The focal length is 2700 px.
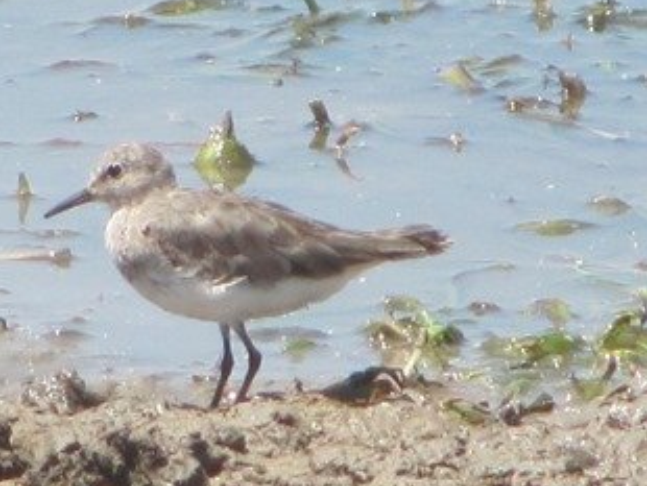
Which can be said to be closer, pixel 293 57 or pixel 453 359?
pixel 453 359

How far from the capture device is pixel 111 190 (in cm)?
990

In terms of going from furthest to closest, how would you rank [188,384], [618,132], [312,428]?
[618,132] → [188,384] → [312,428]

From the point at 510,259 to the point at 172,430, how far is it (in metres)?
2.71

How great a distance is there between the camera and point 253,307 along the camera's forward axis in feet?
30.3

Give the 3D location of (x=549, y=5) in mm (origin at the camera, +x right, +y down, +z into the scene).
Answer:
(1025, -1077, 12237)

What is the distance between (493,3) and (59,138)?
238 cm

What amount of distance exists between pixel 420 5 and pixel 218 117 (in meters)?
1.49

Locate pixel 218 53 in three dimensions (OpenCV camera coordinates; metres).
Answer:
(-0.46, -0.84, 11.88)

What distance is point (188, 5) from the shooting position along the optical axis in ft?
40.4

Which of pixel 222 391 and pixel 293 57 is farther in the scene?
pixel 293 57

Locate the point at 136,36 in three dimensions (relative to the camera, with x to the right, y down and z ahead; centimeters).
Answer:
(-83, -92, 1202)

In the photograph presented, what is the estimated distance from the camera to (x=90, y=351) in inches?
366

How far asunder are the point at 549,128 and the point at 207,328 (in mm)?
1851

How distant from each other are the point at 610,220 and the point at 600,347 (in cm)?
125

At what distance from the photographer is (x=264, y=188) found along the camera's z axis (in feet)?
34.8

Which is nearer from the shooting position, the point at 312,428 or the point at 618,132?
the point at 312,428

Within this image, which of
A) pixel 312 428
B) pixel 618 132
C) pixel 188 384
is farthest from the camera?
pixel 618 132

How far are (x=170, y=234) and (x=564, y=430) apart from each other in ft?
6.84

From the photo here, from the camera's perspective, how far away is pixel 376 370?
27.8ft

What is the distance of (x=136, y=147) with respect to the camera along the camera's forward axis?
9939mm

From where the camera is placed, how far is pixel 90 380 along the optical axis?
29.4 ft

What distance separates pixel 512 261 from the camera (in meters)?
9.86
